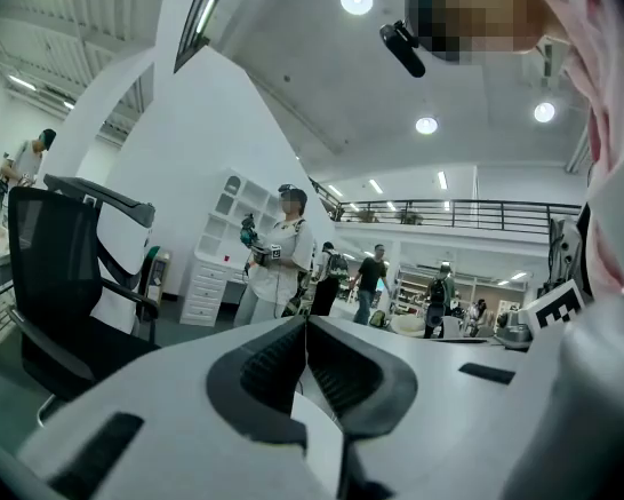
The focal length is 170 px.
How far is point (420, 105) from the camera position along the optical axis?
3.281 metres

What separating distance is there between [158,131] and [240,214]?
4.934ft

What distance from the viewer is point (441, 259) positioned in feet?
16.849

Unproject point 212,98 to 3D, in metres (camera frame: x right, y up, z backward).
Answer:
(-1.355, 2.032, -1.597)

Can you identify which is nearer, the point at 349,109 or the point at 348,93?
the point at 348,93

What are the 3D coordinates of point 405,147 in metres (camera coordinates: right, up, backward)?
(3.234, 3.428, -4.870)

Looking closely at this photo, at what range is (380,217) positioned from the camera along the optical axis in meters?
5.434

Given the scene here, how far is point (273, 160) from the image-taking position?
8.053 ft

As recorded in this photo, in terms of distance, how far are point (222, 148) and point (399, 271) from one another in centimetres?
491.3

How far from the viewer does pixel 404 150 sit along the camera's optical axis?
4.959 meters

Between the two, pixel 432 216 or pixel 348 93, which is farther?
pixel 432 216

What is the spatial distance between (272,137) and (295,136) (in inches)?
177.82

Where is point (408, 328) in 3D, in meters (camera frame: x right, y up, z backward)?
(2.185, -1.822, -3.525)

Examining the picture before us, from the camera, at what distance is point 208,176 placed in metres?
1.850

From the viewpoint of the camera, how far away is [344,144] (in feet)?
19.204

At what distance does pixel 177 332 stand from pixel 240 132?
101.99 inches

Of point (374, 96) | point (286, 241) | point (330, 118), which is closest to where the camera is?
point (286, 241)

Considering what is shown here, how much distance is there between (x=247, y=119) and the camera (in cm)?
201.3

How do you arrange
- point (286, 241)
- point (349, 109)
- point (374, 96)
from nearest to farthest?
point (286, 241), point (374, 96), point (349, 109)

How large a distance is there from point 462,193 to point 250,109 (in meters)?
7.851

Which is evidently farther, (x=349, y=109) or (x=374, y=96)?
(x=349, y=109)

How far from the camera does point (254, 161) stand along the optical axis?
2240 millimetres

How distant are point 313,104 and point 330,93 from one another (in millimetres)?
766
